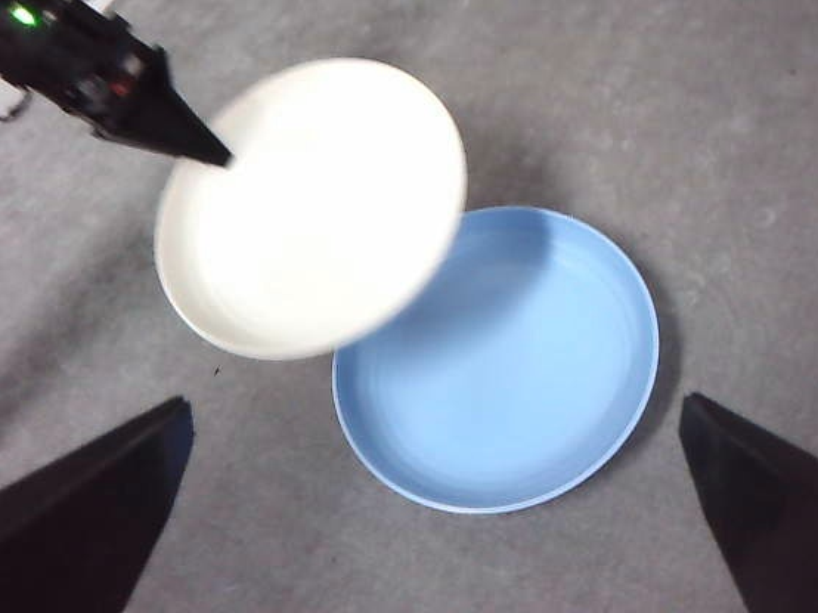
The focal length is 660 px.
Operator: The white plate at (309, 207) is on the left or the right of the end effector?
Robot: left
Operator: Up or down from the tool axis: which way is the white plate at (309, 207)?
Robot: down
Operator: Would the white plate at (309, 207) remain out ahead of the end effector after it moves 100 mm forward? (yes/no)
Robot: yes
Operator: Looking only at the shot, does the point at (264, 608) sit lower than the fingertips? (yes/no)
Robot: yes
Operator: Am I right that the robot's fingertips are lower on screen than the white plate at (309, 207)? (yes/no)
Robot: yes
